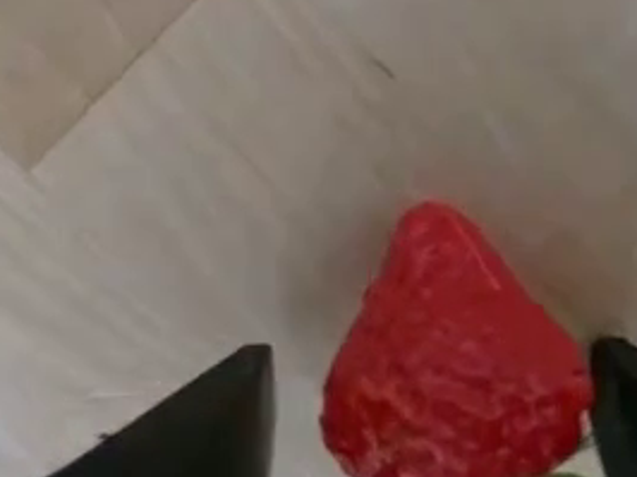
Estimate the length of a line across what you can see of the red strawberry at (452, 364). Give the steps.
Actual span ≈ 3.1 cm
Opposite edges: (338, 461), (530, 298)
Span in the image = sqrt((530 - 338)^2 + (461 - 298)^2) = 252 px
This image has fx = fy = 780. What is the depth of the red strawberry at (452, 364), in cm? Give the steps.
Depth = focal length * actual span / span in the image = 780 * 3.1 / 252 = 9.6 cm
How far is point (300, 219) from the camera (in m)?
0.104
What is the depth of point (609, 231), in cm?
9.8
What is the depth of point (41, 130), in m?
0.104
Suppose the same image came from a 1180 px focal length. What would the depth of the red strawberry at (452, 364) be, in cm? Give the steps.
Depth = focal length * actual span / span in the image = 1180 * 3.1 / 252 = 14.5 cm
